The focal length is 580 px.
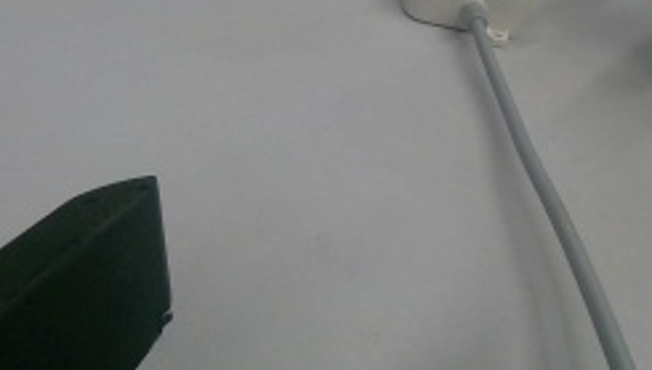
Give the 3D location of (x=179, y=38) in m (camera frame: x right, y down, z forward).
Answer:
(-0.066, -0.067, 0.268)

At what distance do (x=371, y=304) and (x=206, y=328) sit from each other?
5.0 centimetres

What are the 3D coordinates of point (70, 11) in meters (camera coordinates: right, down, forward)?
(-0.113, -0.078, 0.267)

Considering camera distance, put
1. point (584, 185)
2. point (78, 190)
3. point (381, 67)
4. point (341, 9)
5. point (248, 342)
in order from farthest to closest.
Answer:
1. point (341, 9)
2. point (381, 67)
3. point (584, 185)
4. point (78, 190)
5. point (248, 342)

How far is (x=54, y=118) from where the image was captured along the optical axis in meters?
0.219

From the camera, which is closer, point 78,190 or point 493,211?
point 78,190

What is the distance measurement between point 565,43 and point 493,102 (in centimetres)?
10.0

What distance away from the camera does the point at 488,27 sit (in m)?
0.317

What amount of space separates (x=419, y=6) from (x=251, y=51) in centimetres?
10.2

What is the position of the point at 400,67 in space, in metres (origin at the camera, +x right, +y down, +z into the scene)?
(0.038, -0.059, 0.286)

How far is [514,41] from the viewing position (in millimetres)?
328

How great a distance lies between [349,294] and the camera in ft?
0.614

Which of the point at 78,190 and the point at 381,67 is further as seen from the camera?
the point at 381,67

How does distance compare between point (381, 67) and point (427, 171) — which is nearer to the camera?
point (427, 171)

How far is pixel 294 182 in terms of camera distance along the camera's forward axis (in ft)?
0.714

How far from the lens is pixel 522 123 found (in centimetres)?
25.1

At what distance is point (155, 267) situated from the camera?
0.290 feet

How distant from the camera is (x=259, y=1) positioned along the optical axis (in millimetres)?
307

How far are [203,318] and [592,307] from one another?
4.83 inches

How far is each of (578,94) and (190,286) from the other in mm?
230

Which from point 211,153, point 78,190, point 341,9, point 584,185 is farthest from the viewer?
point 341,9

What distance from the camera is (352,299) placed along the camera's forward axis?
0.610ft

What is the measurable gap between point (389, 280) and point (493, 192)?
0.223 ft
